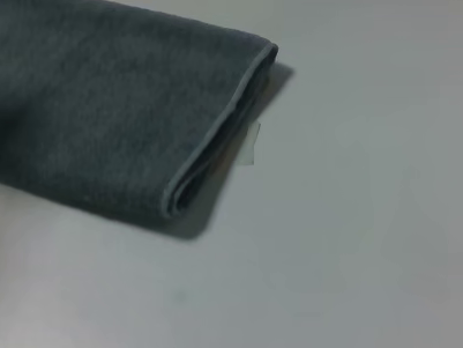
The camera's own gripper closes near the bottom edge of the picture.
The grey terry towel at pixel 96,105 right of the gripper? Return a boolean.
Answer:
false
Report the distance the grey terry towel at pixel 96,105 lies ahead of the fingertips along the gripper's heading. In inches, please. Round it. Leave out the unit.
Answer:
15
